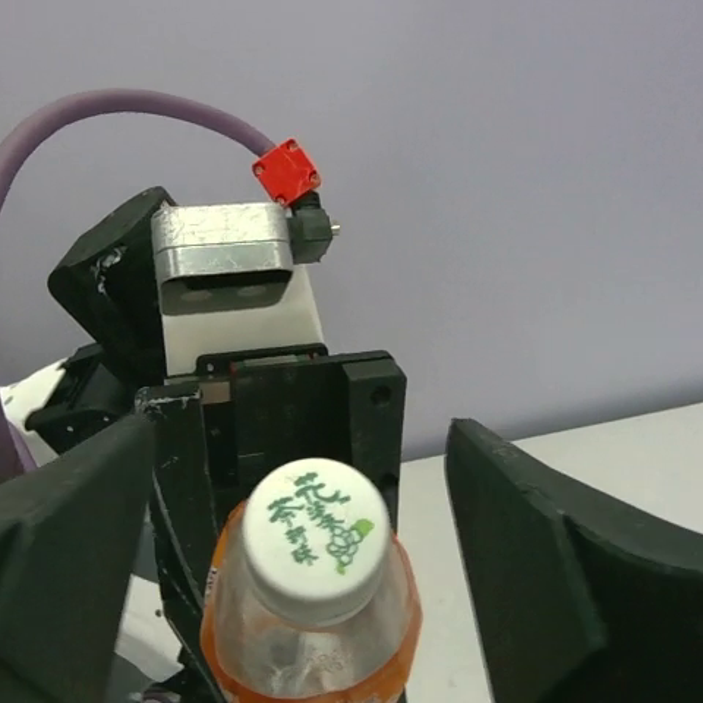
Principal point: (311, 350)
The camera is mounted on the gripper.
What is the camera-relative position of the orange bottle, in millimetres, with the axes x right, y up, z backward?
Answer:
[0, -55, -126]
